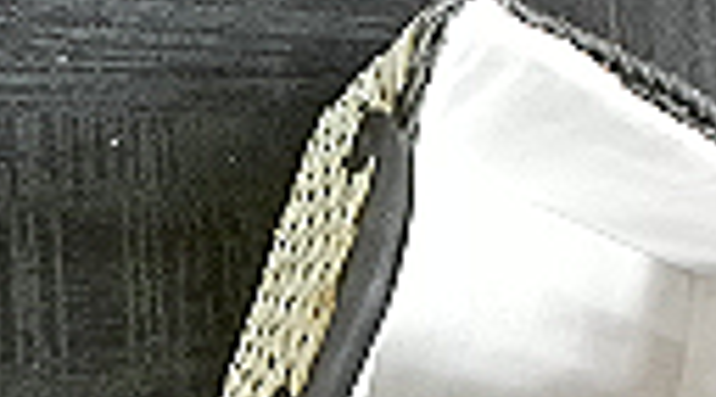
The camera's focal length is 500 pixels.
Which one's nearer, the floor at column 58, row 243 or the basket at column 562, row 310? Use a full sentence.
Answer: The nearer to the camera, of the floor at column 58, row 243 and the basket at column 562, row 310, is the floor.
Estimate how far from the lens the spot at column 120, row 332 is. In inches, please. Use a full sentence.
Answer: From where the picture was taken, the spot at column 120, row 332 is about 12.2 inches away.
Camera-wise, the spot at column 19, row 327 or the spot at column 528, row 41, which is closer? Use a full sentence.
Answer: In the comparison between the spot at column 19, row 327 and the spot at column 528, row 41, the closer to the camera is the spot at column 528, row 41.
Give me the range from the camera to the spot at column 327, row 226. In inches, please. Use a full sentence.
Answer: The spot at column 327, row 226 has a depth from the camera of 10.0 inches.
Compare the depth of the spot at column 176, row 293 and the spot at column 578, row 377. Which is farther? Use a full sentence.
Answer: Comparing the spot at column 578, row 377 and the spot at column 176, row 293, the more distant object is the spot at column 578, row 377.
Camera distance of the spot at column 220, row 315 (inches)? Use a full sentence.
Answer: The camera is separated from the spot at column 220, row 315 by 13.1 inches.
